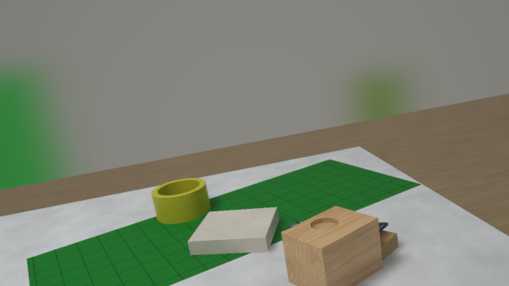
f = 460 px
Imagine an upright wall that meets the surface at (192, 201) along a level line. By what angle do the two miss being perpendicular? ~90°
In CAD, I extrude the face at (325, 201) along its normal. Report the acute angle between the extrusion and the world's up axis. ~0°
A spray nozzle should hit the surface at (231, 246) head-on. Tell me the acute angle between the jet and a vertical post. ~90°
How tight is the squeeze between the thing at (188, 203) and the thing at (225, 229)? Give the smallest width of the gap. ~2in
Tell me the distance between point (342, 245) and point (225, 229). ~9in
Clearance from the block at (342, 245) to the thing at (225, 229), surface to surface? ~3in
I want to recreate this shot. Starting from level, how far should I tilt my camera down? ~14°
